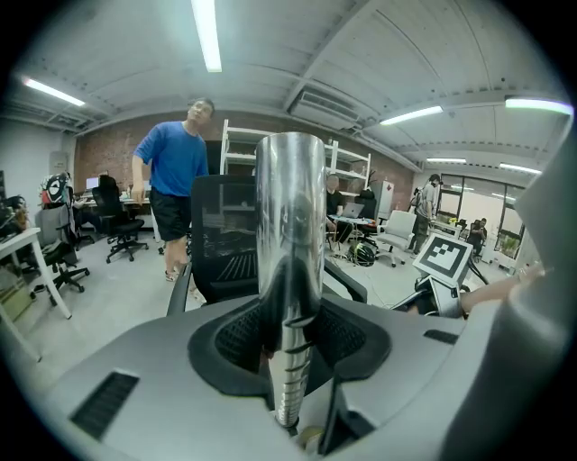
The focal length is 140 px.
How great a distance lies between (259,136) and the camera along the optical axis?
2206 millimetres

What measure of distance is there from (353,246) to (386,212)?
8.391 feet

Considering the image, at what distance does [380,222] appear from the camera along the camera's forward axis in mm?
2696

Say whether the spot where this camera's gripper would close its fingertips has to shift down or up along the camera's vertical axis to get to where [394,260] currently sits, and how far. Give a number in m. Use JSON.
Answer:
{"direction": "down", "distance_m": 0.517}

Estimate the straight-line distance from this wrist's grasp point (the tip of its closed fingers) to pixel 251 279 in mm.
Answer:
546

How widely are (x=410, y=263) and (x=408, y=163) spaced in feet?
14.485

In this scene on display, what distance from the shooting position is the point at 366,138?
3141 millimetres

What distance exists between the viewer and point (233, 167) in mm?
2638

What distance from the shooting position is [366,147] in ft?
11.602

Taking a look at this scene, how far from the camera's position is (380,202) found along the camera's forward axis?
3.480 meters

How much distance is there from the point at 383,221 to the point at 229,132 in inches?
142.20

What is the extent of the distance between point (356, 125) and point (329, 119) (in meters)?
0.887

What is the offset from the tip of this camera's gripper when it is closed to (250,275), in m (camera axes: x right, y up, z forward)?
(-0.177, -0.160, 0.479)

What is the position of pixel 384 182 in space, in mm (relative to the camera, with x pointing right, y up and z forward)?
(2781, 1340, 3357)

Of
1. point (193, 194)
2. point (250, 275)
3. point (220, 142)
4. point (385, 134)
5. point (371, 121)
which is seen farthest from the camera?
point (385, 134)

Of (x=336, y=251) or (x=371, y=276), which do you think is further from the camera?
(x=336, y=251)

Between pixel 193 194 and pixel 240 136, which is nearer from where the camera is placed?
pixel 193 194

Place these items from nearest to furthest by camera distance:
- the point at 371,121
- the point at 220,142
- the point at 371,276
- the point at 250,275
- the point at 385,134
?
the point at 250,275
the point at 371,276
the point at 220,142
the point at 371,121
the point at 385,134

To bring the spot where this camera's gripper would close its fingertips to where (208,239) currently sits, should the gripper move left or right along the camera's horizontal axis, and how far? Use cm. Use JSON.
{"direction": "left", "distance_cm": 31.4}

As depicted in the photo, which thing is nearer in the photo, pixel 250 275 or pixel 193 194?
pixel 193 194

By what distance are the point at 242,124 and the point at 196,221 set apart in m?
3.048

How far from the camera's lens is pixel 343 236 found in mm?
2168

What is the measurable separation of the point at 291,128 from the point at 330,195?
1991 mm

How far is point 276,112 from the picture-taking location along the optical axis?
250.3 cm

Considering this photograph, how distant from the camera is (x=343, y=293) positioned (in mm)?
1386

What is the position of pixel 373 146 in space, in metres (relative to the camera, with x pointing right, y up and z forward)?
(2.666, 2.567, 3.468)

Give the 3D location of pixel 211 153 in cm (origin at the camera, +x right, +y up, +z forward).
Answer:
(-136.0, 134.7, 208.4)
